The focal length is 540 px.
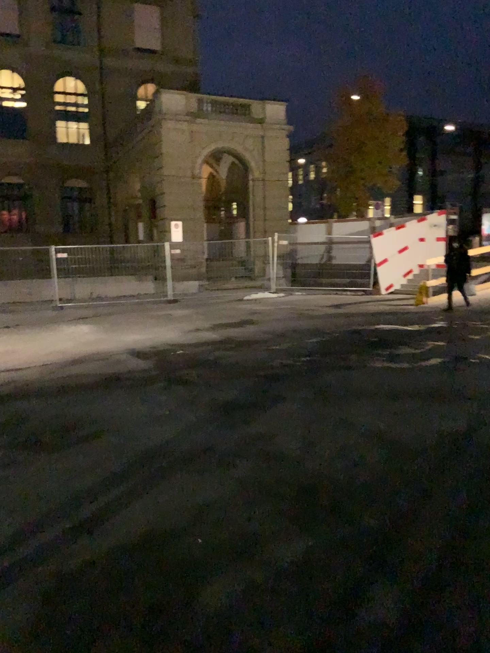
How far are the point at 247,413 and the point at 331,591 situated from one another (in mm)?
2647

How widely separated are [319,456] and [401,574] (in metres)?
1.44

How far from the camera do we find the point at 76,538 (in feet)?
9.55

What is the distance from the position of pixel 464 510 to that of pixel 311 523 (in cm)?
86

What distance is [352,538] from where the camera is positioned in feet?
9.10

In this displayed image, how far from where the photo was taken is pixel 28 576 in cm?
258

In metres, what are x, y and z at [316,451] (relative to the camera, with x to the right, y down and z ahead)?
(0.53, 0.97, 3.97)

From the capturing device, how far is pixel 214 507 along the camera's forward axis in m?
3.19

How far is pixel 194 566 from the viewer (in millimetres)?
2602

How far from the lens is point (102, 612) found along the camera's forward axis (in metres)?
2.30

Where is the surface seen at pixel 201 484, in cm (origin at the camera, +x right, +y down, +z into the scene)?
(-27, 107, 351)

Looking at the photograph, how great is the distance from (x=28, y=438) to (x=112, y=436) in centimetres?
69

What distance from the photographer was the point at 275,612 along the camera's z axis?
2.26 metres

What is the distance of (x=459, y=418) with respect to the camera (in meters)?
4.48

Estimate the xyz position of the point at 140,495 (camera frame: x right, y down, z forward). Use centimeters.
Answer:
(-65, 110, 340)

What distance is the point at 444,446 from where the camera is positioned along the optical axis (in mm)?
3922
